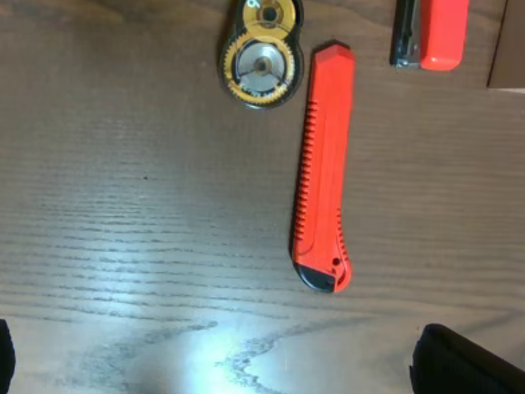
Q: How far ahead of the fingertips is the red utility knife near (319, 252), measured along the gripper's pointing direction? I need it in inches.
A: About 5.9in.
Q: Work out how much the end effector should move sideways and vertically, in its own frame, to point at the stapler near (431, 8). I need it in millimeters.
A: Right by 112mm, then up by 59mm.
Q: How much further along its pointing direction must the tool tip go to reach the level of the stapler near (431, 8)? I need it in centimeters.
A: About 16.6cm.
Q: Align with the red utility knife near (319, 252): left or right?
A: Right.
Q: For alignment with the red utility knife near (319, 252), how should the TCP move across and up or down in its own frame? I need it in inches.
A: Right by 2.6in, then down by 3.1in.
